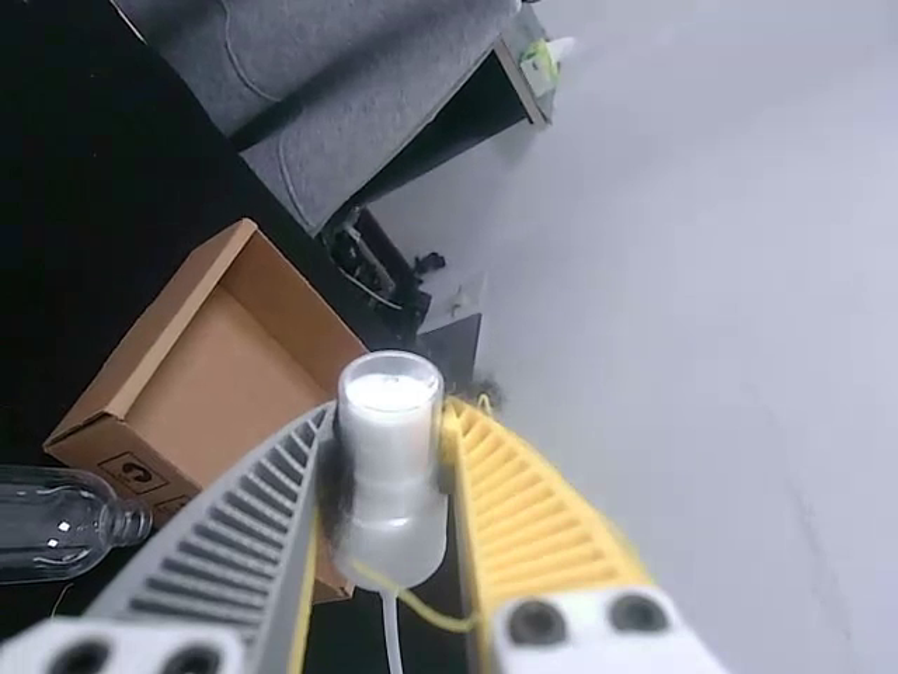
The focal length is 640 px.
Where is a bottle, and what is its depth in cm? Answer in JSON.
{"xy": [63, 518], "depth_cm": 25.4}
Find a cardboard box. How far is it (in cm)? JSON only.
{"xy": [239, 347], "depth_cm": 40.5}
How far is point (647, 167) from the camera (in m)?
1.429
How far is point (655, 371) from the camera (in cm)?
99.4
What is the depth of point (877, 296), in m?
0.827
